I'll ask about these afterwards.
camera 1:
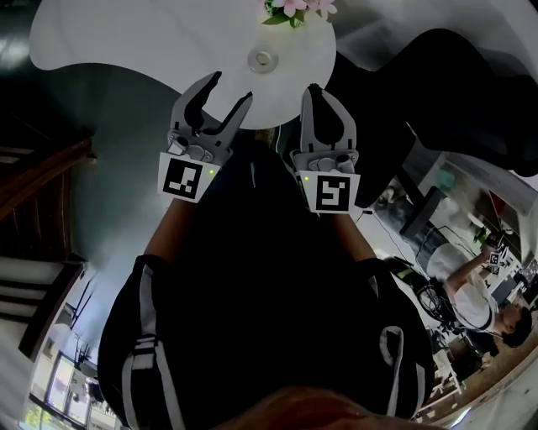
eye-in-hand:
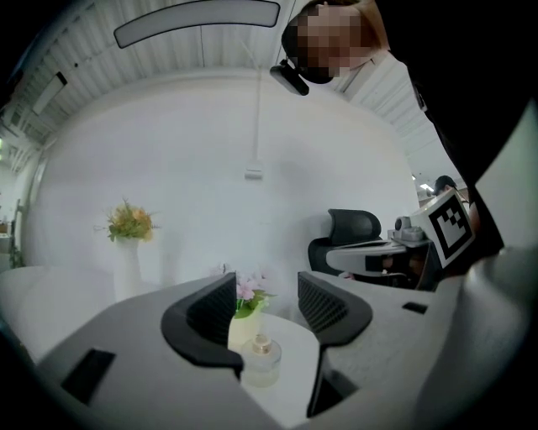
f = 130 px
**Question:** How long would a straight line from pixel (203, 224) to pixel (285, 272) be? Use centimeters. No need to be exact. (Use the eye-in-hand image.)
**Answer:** 44

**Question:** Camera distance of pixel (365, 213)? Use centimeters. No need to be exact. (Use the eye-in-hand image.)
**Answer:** 60

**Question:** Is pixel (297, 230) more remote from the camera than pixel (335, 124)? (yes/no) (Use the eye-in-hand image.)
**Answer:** no

